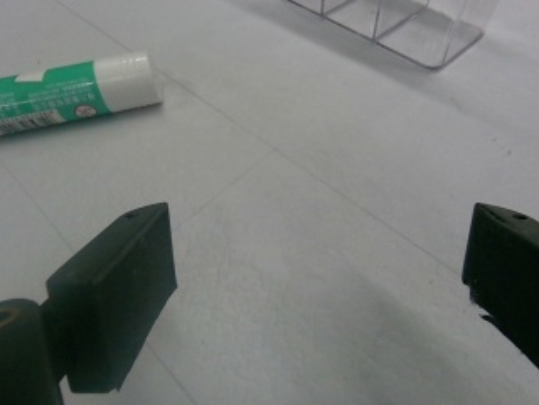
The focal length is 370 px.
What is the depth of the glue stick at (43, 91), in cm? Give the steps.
Physical size ≈ 2.4 cm
Edge pixels: (40, 72), (50, 125)
Size in pixels = √((50 − 40)² + (125 − 72)²) = 54 px
Depth = focal length × physical size ÷ size in pixels = 370 × 2.4 ÷ 54 = 16.4 cm
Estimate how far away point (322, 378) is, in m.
0.12
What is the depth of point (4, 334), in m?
0.06
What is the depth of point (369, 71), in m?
0.20
